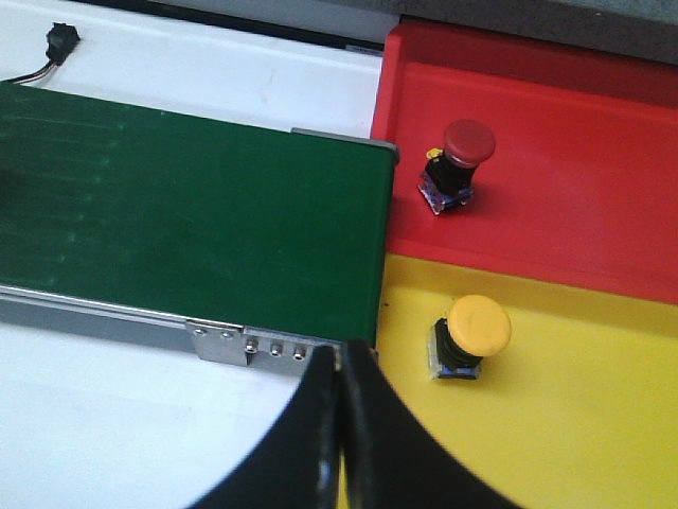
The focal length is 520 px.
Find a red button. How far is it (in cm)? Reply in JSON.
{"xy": [469, 138], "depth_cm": 37.4}
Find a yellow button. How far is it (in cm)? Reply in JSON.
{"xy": [479, 323], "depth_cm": 31.1}
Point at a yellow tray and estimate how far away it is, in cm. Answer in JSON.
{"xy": [566, 423], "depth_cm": 35.6}
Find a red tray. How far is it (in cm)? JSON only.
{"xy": [573, 206], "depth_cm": 44.6}
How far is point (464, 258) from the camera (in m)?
0.38
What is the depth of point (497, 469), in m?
0.34
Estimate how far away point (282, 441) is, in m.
0.08
